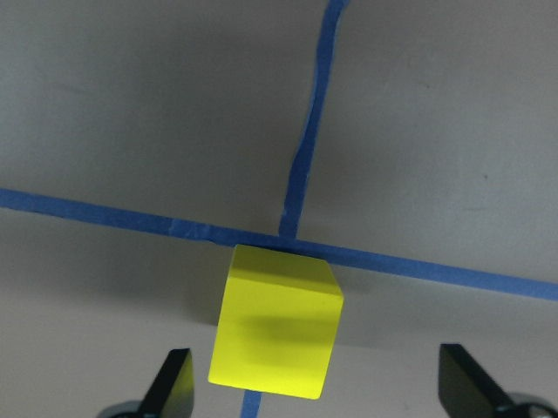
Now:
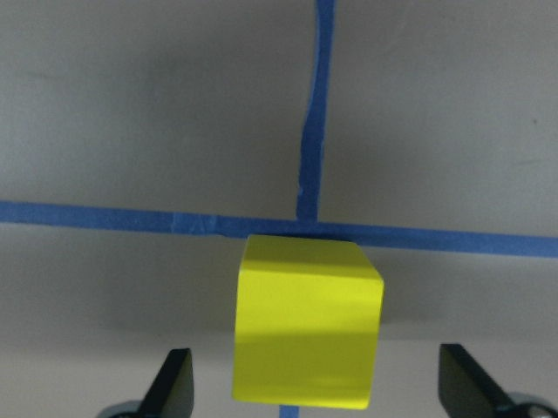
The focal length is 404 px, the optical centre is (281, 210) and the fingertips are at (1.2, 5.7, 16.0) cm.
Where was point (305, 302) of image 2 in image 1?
[279, 308]
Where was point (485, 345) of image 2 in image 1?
[424, 356]
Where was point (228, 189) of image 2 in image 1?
[223, 204]
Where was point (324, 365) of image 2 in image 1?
[288, 361]
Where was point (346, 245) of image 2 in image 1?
[318, 262]
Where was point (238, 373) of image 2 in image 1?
[216, 361]
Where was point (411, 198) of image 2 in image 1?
[377, 229]
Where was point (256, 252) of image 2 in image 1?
[242, 262]
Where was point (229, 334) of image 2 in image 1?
[212, 328]
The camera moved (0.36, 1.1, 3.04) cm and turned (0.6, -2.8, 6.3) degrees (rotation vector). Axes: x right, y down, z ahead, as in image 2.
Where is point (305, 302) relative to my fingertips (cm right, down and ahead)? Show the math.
Same point in image 1: (279, 308)
Lens distortion: small
With the camera's turn undone = (279, 308) rotated by (-0.6, 2.8, -6.3) degrees = (310, 311)
Shift in y = 311 - 302 = 9 px, too small to triangulate
Depth ≈ 13.8 cm
Right of the camera = (x - centre x) · depth / focal length = (305 - 281) · 13.8 / 404 = 0.8 cm
Down from the camera = (y - centre y) · depth / focal length = (302 - 210) · 13.8 / 404 = 3.1 cm
Offset = (right, down, depth) - fingertips = (0.8, 3.1, 13.8) - (1.2, 5.7, 16.0) = (-0.4, -2.6, -2.2) cm
Between the fingers? no
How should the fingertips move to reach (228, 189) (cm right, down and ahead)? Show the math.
Same point in image 1: (223, 204)
Lens distortion: small
With the camera's turn undone = (223, 204) rotated by (-0.6, 2.8, -6.3) degrees = (243, 214)
Shift in y = 214 - 189 = 25 px
Pixels from centre = 214 - 210 = 4 px
Depth = (focal length · move down - pixels from centre · move ahead) / shift = (404 · 1.1 - 4 · 3.04) / 25 = (444.4 - 12.16) / 25 = 432.24 / 25 = 17.3 cm
Right of the camera = (x - centre x) · depth / focal length = (228 - 281) · 17.3 / 404 = -2.3 cm
Down from the camera = (y - centre y) · depth / focal length = (189 - 210) · 17.3 / 404 = -0.9 cm
Offset = (right, down, depth) - fingertips = (-2.3, -0.9, 17.3) - (1.2, 5.7, 16.0) = (-3.5, -6.6, 1.3) cm
Between the fingers? no
